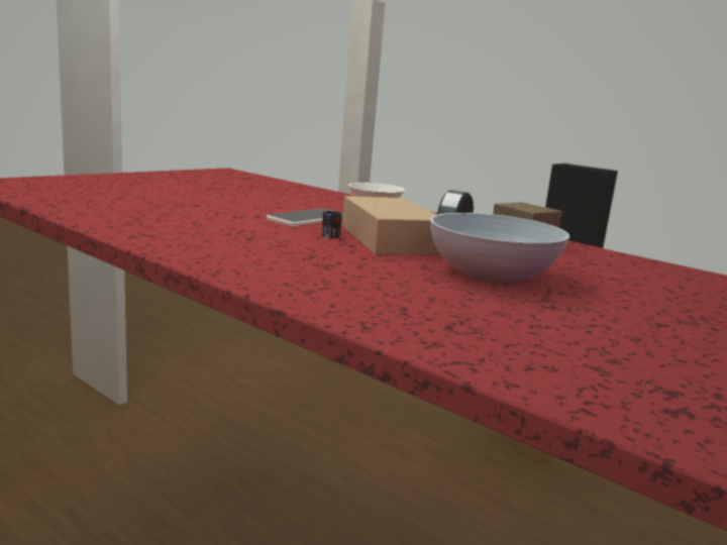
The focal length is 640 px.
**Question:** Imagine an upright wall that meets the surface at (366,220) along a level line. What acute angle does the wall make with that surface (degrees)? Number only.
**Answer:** 0

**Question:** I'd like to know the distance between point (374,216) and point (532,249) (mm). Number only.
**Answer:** 251

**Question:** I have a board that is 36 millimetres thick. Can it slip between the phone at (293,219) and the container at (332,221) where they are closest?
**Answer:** yes

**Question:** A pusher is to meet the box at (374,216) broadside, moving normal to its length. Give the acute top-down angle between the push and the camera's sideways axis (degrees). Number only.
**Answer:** 18

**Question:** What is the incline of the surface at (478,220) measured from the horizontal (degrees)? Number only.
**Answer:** 79

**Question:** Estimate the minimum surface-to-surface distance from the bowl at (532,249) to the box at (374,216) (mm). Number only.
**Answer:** 16

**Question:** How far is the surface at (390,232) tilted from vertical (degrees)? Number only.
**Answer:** 0

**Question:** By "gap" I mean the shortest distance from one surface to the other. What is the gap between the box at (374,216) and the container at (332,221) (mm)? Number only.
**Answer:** 23

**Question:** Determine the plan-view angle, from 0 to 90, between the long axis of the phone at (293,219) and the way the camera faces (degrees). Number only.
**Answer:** 40

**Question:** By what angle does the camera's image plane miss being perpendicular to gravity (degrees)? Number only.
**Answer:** 74

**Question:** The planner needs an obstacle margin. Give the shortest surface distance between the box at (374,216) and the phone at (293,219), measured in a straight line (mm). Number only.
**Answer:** 34

